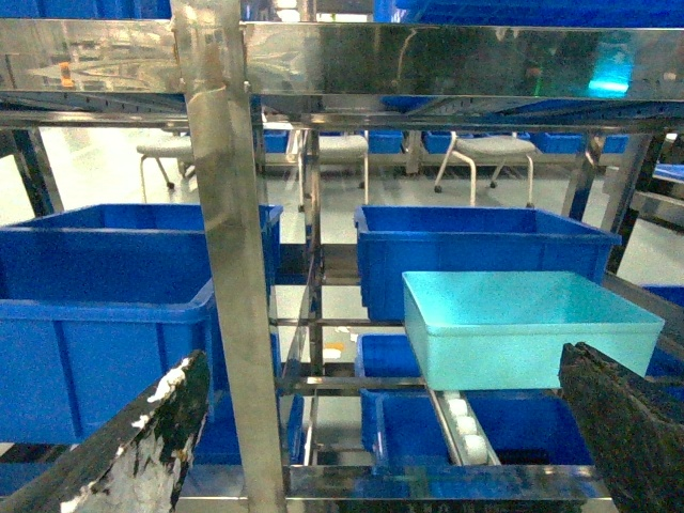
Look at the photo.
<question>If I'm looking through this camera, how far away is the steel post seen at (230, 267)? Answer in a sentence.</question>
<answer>Its depth is about 29 cm.</answer>
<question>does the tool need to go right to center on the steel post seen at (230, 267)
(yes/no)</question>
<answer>No.</answer>
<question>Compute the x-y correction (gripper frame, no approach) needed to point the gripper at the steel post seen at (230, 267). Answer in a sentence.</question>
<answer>It's 9 cm left and 8 cm down.</answer>
